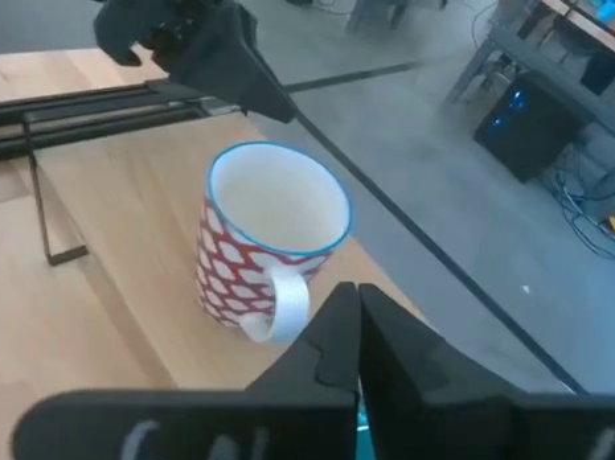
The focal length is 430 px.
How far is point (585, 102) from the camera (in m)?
2.239
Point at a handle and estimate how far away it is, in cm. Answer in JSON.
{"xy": [279, 331], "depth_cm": 21.7}
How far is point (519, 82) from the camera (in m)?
2.415
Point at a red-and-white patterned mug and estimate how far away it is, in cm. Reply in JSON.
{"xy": [275, 213], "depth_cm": 25.5}
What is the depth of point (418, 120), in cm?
258.6
